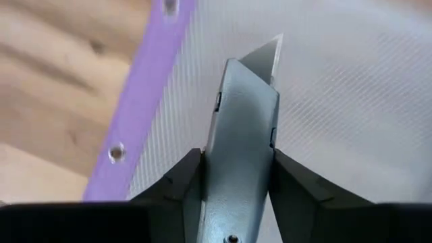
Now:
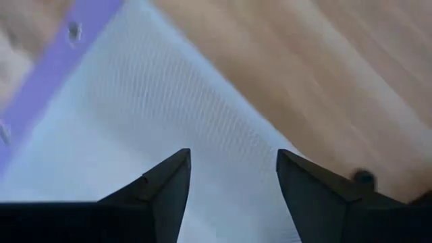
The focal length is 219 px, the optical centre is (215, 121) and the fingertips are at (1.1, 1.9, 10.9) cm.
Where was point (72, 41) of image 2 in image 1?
[168, 16]
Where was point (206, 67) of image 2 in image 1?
out of view
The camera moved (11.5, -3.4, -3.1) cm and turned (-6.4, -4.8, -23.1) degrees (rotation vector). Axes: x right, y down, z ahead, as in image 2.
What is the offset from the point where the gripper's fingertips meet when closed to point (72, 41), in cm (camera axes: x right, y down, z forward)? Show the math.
Match in image 1: (168, 16)
Lens distortion: small
Without the rotation = (168, 16) rotated by (6.4, 4.8, 23.1) degrees = (236, -22)
Disparity in x = 236 - 72 = 164 px
Pixels from centre = 236 - 215 = 21 px
Depth = (focal length * move right - pixels from centre * move ahead) / disparity = (219 * 11.5 - 21 * (-3.1)) / 164 = (2518.5 - (-65.1)) / 164 = 2583.6 / 164 = 15.8 cm
Right of the camera ≈ -10.5 cm
Down from the camera ≈ -5.9 cm
From the fingertips = (right, down, depth) - fingertips = (-10.5, -5.9, 15.8) - (1.1, 1.9, 10.9) = (-11.6, -7.8, 4.9) cm
Would closing now pinch that exact spot? no
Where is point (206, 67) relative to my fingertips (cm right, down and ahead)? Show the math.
Match in image 1: out of view, so can't triangulate
Estimated depth ≈ 15.2 cm
Right of the camera = (x - centre x) * depth / focal length = (206 - 215) * 15.2 / 219 = -0.6 cm
Down from the camera = (y - centre y) * depth / focal length = (67 - 121) * 15.2 / 219 = -3.7 cm
From the fingertips = (right, down, depth) - fingertips = (-0.6, -3.7, 15.2) - (1.1, 1.9, 10.9) = (-1.7, -5.6, 4.3) cm
Would closing now pinch that exact spot? no
